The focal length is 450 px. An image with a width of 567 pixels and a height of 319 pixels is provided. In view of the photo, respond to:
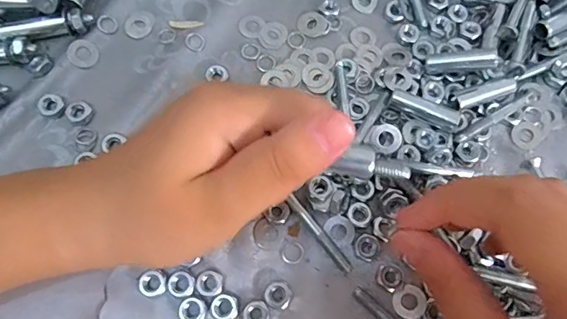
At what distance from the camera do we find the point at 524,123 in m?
0.263

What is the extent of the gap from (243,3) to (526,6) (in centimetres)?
17.4

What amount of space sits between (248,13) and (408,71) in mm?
105

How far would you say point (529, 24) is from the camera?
0.270 meters

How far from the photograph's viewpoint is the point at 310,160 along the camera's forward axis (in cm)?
15.1

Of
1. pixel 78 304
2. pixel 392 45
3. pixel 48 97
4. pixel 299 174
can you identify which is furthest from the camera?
pixel 392 45

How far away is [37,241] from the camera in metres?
0.171

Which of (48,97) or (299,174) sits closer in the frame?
(299,174)

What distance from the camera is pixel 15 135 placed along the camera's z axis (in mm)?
249

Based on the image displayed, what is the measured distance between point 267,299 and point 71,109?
151 millimetres

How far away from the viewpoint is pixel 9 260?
17.0 centimetres

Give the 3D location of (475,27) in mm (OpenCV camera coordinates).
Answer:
(121, -83, 278)

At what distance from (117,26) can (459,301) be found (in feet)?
0.781

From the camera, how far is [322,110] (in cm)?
14.8

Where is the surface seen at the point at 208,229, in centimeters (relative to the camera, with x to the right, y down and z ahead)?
(-2.6, 2.5, 16.0)

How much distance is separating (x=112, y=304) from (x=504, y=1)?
0.944ft

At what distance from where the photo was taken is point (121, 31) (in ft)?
0.897

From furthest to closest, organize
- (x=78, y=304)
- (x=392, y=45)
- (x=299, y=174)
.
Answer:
(x=392, y=45) > (x=78, y=304) > (x=299, y=174)

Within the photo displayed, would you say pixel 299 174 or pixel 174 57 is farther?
pixel 174 57

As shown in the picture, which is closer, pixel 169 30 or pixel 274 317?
pixel 274 317

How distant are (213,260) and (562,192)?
6.31 inches

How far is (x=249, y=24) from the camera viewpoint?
278mm

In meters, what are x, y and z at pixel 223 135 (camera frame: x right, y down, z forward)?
(-0.021, -0.009, 0.158)
